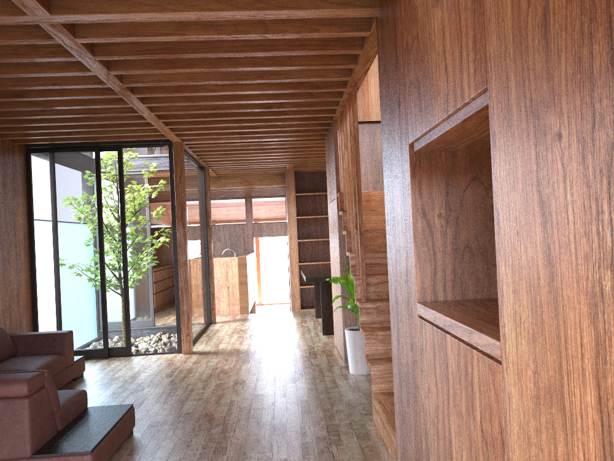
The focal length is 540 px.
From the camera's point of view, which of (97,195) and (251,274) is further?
(251,274)

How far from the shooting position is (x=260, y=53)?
3217 mm

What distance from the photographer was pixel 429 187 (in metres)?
2.21

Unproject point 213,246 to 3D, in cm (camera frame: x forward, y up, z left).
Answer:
(1132, -34, 193)

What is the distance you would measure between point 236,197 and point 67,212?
18.3 feet

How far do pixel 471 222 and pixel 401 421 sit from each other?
1.05 metres

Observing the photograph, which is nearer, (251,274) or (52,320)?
(52,320)

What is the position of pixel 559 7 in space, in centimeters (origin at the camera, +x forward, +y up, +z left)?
(100, 41, -47)

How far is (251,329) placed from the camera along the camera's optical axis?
729 cm

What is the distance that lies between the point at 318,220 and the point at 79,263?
4.34 m

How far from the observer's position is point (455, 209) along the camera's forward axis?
2.21 metres

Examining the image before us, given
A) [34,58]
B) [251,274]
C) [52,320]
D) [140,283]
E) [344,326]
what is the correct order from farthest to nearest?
[251,274] → [140,283] → [52,320] → [344,326] → [34,58]

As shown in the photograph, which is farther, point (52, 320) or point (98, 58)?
point (52, 320)

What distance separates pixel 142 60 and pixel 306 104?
1.56 meters

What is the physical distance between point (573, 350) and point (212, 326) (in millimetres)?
7119

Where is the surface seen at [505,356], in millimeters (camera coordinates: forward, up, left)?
(1321, -309, -484)

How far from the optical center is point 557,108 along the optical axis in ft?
3.35

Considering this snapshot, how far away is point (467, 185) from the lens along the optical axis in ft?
7.27

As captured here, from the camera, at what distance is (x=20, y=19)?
262cm

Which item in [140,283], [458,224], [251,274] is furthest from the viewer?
[251,274]

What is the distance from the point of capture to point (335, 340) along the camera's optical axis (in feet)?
19.5

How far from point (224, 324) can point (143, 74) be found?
4816 mm

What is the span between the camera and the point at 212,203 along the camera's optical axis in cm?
1140
